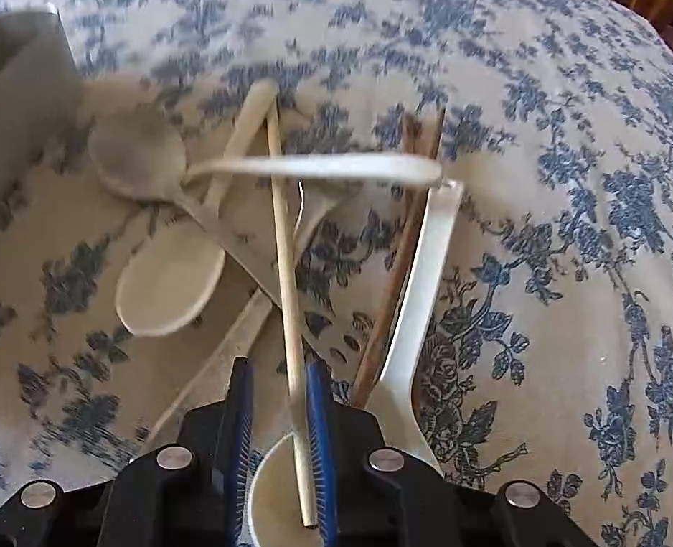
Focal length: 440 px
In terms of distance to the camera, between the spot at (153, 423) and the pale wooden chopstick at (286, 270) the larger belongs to the pale wooden chopstick at (286, 270).
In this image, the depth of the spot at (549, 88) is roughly 269 millimetres.
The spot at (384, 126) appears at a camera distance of 219 millimetres.
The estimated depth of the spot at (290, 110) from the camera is 218 millimetres.
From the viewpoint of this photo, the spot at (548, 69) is 285 millimetres away.
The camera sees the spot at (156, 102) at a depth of 213 millimetres.
